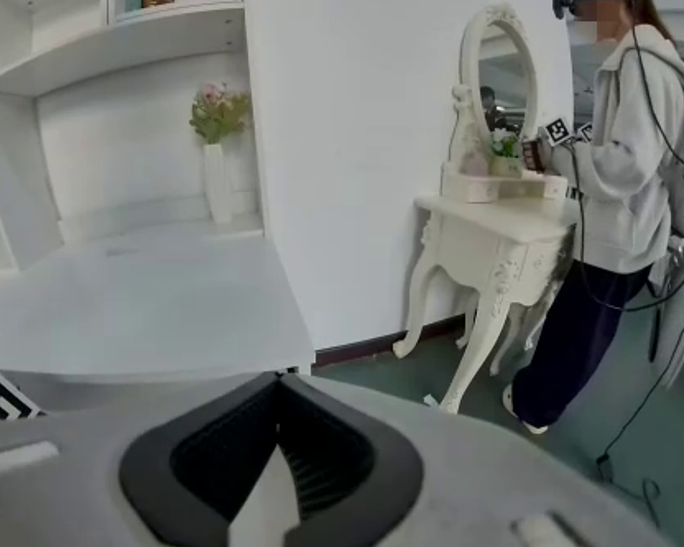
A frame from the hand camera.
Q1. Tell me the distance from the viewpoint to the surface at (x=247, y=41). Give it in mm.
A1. 344 millimetres.

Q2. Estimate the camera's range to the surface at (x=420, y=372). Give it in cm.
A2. 122.1 centimetres.

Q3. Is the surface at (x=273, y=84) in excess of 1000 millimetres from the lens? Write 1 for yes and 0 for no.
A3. 0

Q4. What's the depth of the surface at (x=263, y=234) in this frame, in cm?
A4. 55.9 centimetres.

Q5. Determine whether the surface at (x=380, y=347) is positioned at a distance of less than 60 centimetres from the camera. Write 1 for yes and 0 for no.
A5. 0

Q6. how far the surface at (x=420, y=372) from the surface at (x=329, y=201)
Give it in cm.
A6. 93.9 centimetres.

